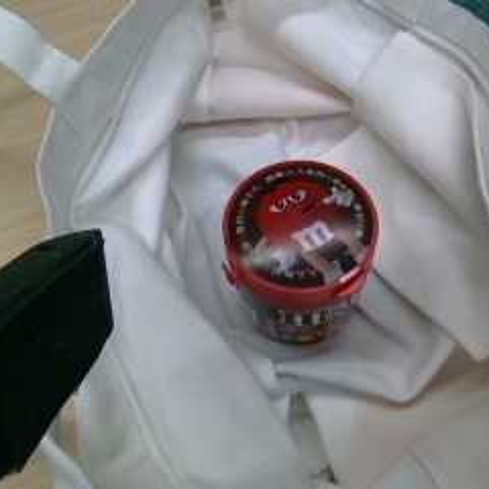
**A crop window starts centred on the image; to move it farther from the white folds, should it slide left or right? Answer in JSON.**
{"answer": "left"}

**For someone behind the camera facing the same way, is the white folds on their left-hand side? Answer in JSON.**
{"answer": "no"}

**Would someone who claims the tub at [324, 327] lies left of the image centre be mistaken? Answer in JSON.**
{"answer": "yes"}

